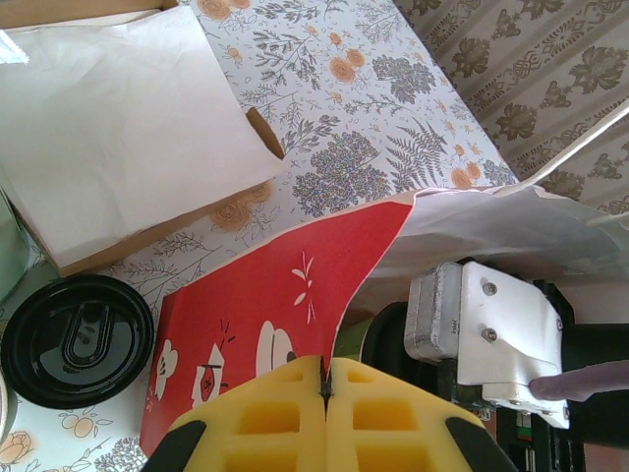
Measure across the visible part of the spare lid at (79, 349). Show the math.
Real size ≈ 9.0 cm
Opposite edges: (61, 279), (93, 404)
Size in pixels = √((93 - 61)² + (404 - 279)²) = 129 px
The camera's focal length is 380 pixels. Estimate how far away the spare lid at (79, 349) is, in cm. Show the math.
Depth = focal length · real size / size in pixels = 380 · 9.0 / 129 = 26.5 cm
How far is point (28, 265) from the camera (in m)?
0.289
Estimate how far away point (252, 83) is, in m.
0.451
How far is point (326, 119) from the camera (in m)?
0.488
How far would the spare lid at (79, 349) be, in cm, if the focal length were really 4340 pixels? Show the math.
Depth = focal length · real size / size in pixels = 4340 · 9.0 / 129 = 302.8 cm
